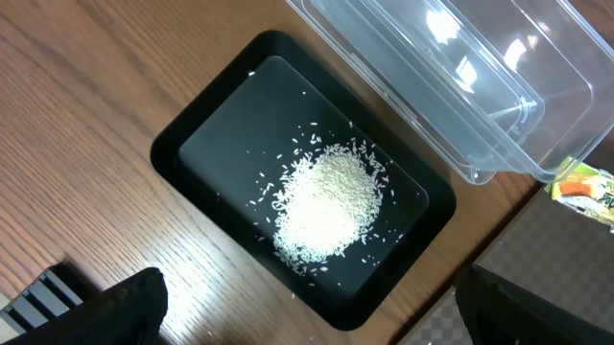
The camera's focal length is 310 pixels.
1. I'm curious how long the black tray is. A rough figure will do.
29 centimeters
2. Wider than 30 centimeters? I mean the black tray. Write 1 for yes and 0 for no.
0
